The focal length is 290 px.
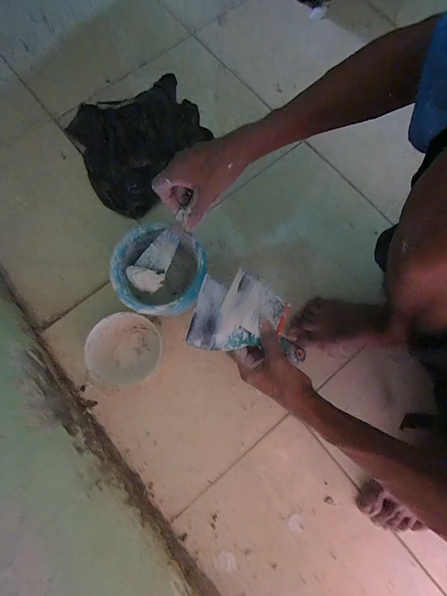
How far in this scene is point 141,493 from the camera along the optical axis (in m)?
0.47

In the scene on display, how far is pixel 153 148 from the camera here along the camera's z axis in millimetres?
587

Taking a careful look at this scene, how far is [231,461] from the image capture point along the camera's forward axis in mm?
484

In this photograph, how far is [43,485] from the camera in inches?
12.37

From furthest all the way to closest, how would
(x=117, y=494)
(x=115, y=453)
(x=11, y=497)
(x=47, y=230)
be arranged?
1. (x=47, y=230)
2. (x=115, y=453)
3. (x=117, y=494)
4. (x=11, y=497)

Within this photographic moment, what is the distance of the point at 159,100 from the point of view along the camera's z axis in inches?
24.76

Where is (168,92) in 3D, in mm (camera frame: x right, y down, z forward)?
(-125, -466, 651)

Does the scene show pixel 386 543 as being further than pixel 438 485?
Yes

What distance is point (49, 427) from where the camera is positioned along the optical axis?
0.39m

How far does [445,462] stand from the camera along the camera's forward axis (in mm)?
296

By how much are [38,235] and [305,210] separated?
549 mm

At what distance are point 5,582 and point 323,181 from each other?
71.5 centimetres

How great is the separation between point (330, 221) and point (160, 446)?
0.54 m

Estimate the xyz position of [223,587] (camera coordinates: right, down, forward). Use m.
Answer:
(0.000, 0.448, 0.445)

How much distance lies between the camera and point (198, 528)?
18.08 inches

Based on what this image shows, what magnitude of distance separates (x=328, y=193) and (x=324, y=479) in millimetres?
540

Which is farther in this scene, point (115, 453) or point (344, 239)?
point (344, 239)

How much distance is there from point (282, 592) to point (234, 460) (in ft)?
0.66

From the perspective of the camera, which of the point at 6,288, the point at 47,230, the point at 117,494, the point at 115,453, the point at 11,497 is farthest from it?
the point at 47,230

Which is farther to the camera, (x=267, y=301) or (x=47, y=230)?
(x=47, y=230)

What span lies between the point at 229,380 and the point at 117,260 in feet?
0.90

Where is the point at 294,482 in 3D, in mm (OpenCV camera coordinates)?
(118, 307, 478)

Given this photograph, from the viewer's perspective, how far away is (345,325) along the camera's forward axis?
0.51 m
